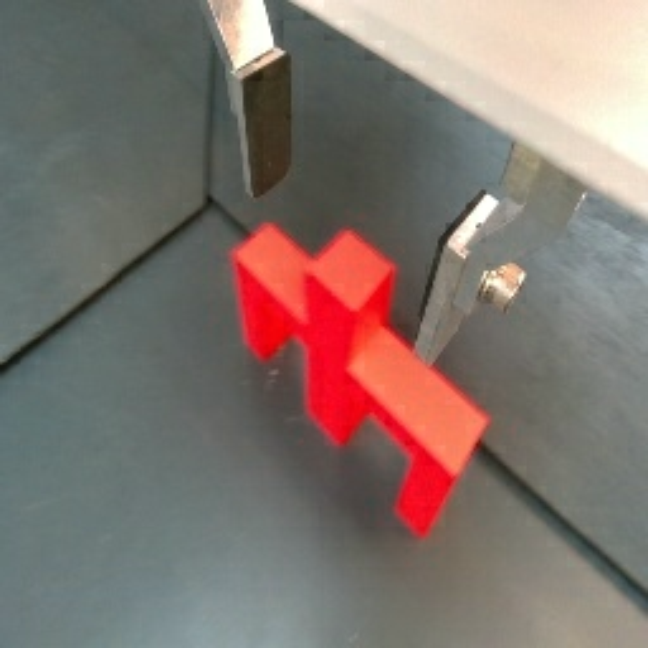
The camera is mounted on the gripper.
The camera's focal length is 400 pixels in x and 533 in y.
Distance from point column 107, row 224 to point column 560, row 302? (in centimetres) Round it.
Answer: Around 32 centimetres.
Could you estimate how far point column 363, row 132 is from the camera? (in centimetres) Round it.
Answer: The depth is 29 centimetres.
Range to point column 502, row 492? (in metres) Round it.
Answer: Roughly 0.24 metres.
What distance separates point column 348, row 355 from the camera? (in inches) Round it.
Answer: The depth is 8 inches.
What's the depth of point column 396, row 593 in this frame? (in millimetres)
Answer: 214 millimetres or so.
